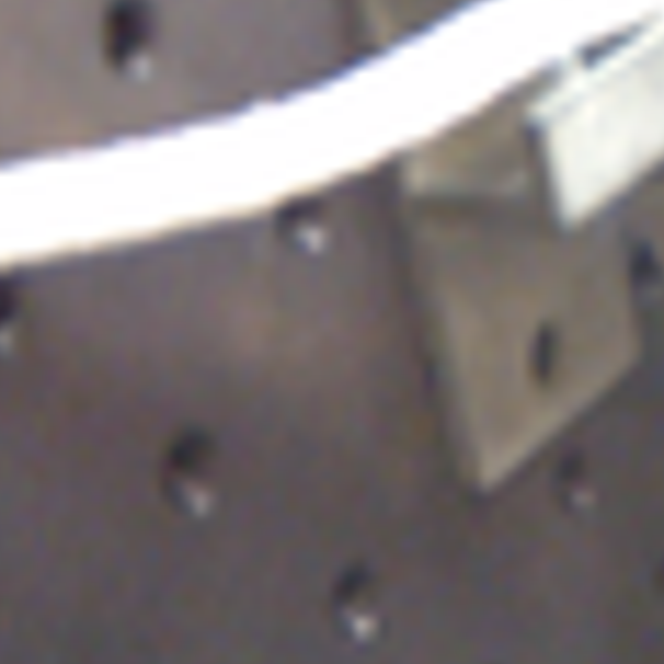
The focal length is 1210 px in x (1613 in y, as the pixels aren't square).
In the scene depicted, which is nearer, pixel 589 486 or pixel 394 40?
pixel 394 40

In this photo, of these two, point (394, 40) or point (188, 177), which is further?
point (394, 40)

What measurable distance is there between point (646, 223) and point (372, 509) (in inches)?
1.55

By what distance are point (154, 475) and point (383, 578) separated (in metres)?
0.03

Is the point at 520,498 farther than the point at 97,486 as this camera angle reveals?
Yes

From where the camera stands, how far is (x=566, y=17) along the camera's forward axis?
0.380 ft

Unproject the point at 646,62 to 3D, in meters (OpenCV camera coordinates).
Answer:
(0.032, -0.020, 0.118)

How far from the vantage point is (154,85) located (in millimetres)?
120

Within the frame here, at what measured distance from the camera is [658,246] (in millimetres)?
131

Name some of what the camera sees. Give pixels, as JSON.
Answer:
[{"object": "cable", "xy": [97, 188]}]

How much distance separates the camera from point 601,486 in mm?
157

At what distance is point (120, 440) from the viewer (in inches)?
4.74

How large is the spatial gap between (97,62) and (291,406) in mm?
35

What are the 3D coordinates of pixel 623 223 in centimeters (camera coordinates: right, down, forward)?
(3.9, -1.1, 15.6)

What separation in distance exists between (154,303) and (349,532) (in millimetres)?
31

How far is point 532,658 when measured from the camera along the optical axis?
0.15 m

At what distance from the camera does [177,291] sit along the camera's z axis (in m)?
0.12

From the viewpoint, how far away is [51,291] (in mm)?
116
